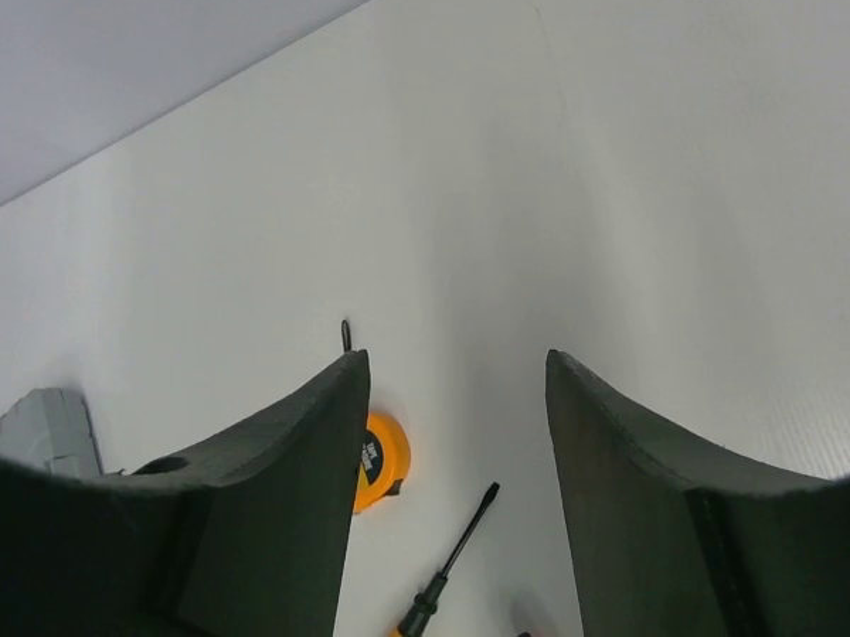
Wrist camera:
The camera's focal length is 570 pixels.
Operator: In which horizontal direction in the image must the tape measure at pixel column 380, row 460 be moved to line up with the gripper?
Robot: Right
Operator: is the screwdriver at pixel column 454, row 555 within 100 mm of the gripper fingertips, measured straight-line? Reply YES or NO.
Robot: NO
